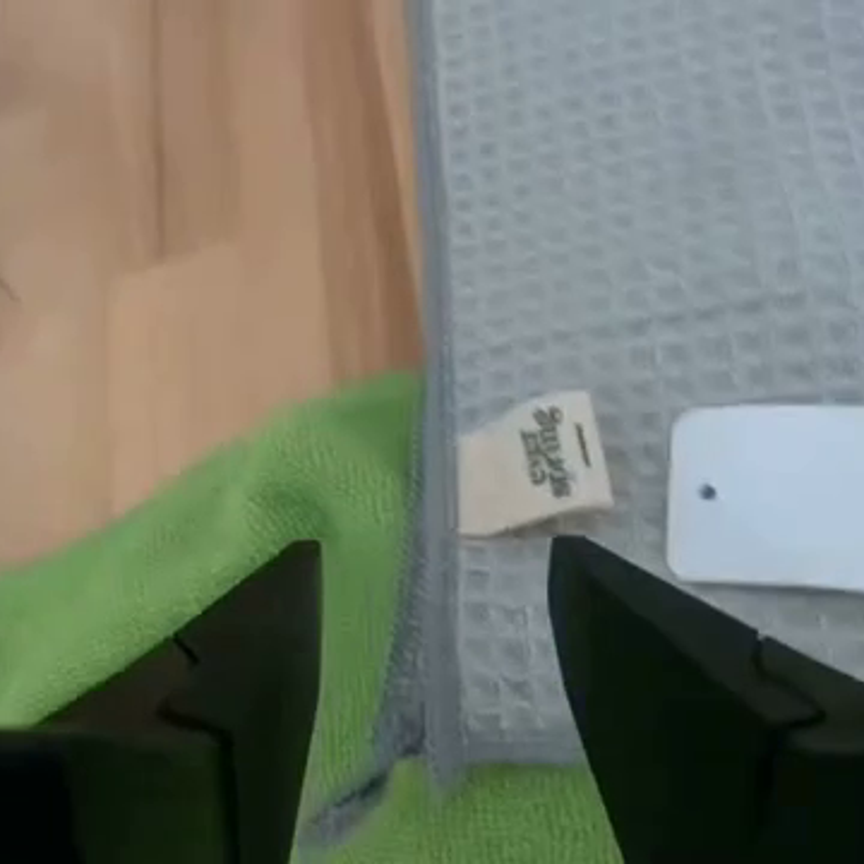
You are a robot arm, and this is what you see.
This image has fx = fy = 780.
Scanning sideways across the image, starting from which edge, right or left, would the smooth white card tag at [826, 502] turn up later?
Left
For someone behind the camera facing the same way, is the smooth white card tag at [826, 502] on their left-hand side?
No
